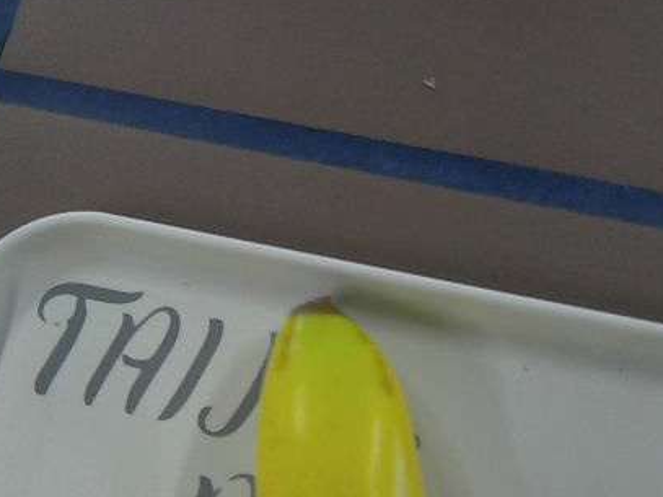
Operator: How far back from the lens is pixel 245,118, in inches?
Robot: Around 8.2 in.
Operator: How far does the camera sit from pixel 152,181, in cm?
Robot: Around 20.6 cm.
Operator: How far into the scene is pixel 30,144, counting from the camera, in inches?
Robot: Around 8.3 in.
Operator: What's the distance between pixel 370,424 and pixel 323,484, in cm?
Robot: Around 1.5 cm.
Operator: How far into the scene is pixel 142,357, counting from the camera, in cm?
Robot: Around 19.3 cm.
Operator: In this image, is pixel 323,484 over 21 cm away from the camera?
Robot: No.
